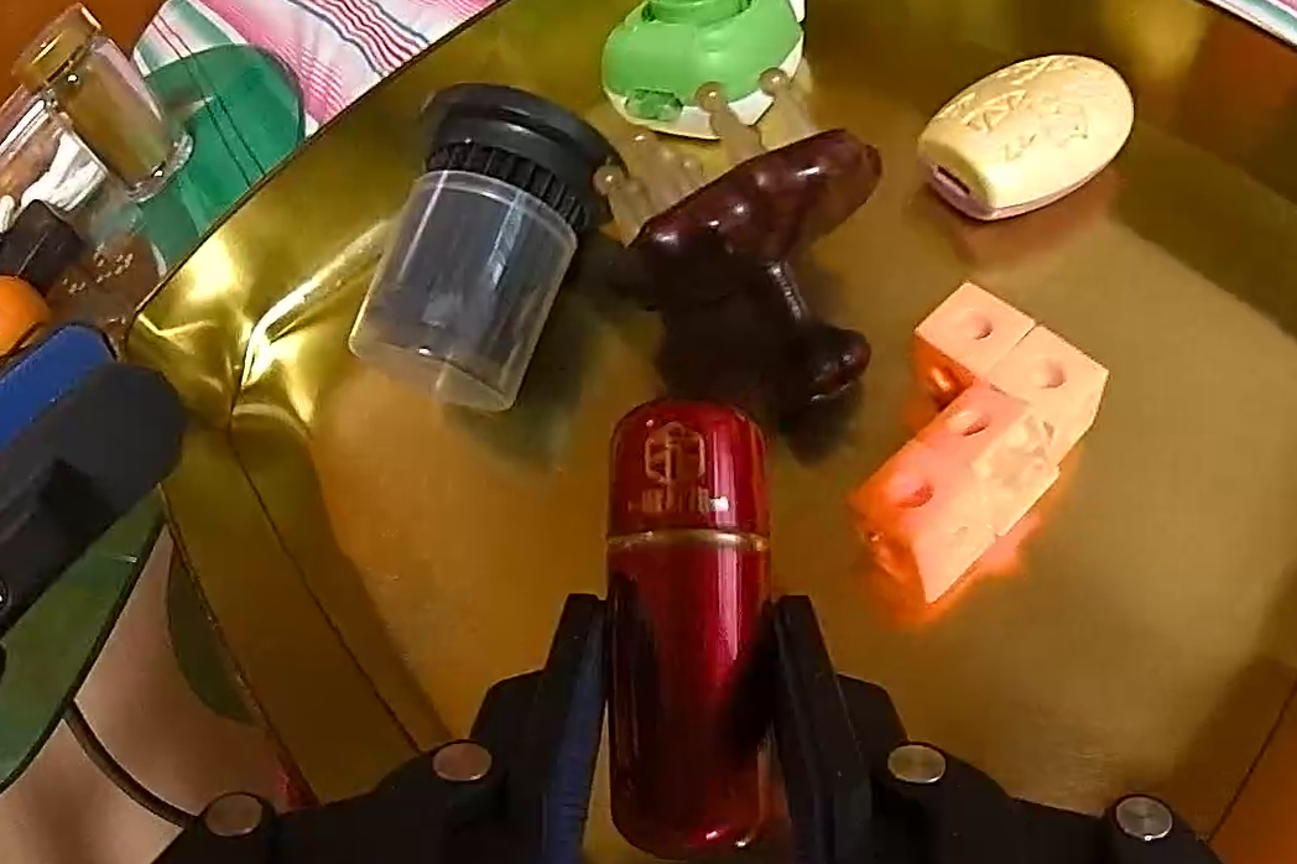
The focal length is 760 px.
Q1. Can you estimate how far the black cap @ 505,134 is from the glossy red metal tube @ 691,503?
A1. approx. 10.0 centimetres

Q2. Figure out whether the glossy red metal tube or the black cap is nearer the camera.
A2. the glossy red metal tube

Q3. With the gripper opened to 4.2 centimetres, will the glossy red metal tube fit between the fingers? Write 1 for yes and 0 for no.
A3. 1

